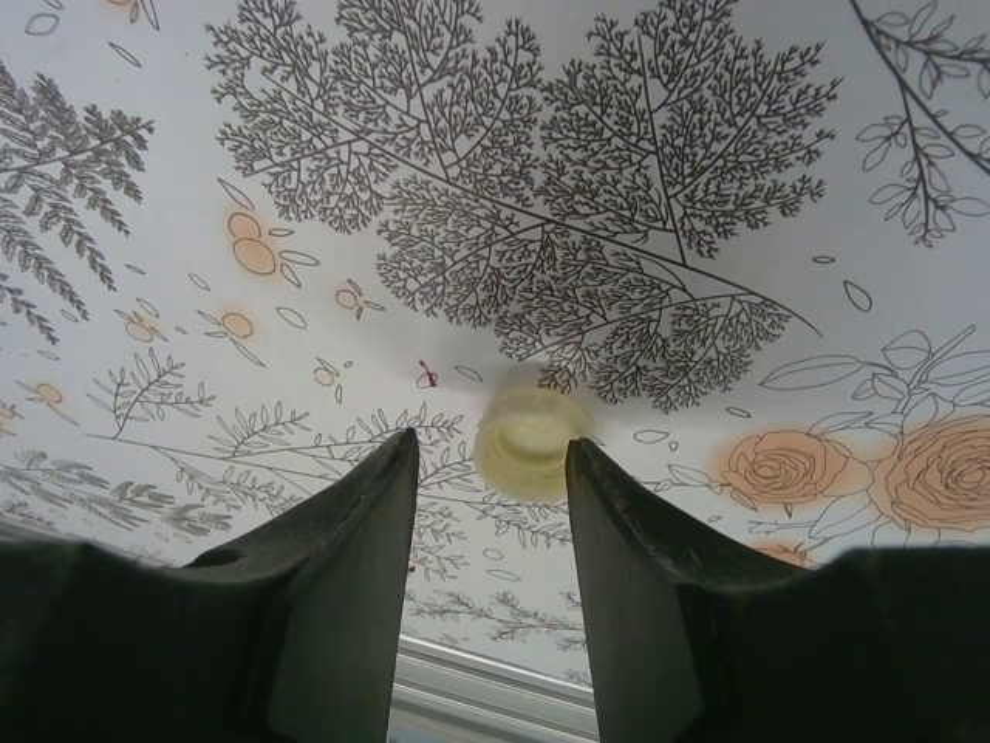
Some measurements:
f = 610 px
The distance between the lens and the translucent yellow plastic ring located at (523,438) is 16.1 centimetres.
